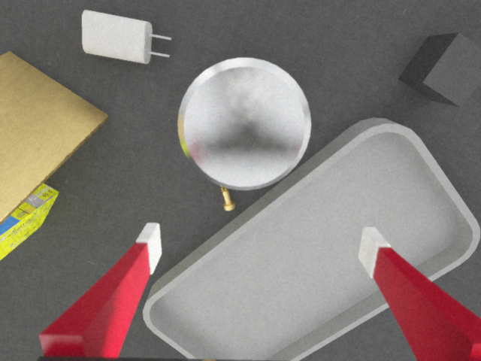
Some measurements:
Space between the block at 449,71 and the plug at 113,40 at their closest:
191 mm
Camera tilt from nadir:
22 degrees
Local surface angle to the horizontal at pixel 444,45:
89 degrees
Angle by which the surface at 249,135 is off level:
0 degrees
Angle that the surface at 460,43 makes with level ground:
0 degrees
